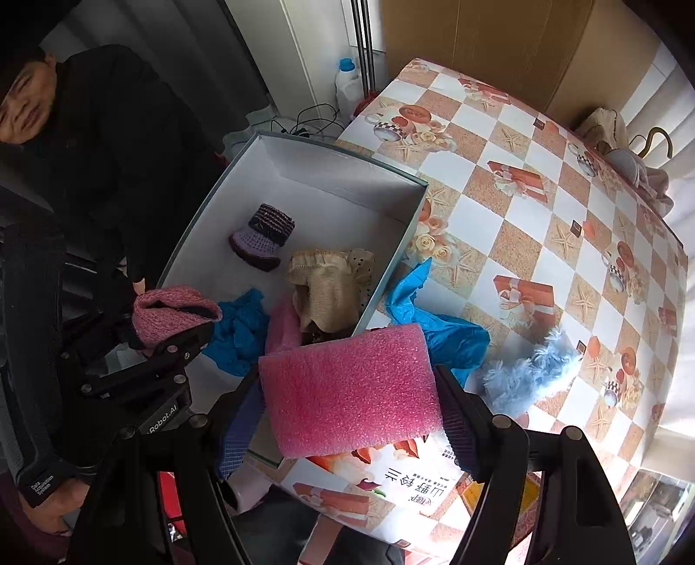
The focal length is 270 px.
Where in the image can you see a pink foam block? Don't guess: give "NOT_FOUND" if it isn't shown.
352,391
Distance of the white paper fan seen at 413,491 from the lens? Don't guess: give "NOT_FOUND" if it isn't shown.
NOT_FOUND
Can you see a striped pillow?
No
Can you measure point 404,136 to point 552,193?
Approx. 0.241 metres
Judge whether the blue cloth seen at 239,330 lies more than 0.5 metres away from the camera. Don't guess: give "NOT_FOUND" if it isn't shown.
No
